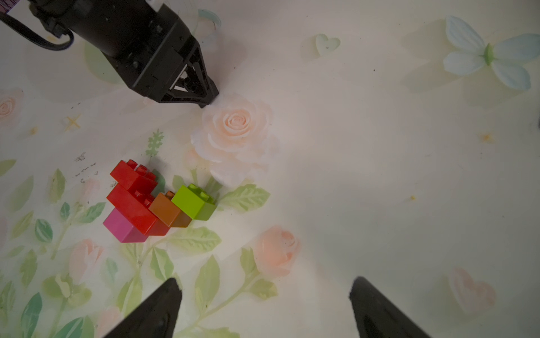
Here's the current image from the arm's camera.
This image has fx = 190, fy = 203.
What's the along-axis gap between the gripper tips and the pink brick at pixel (117, 223) in meters?
0.092 m
sideways offset the orange-brown brick at pixel (162, 207) vs gripper
(in meters)
0.106 m left
is the pink brick at pixel (117, 223) on the gripper's right side
no
would 0.2 m of forward travel leave the gripper short of the orange-brown brick at pixel (162, 207)
no
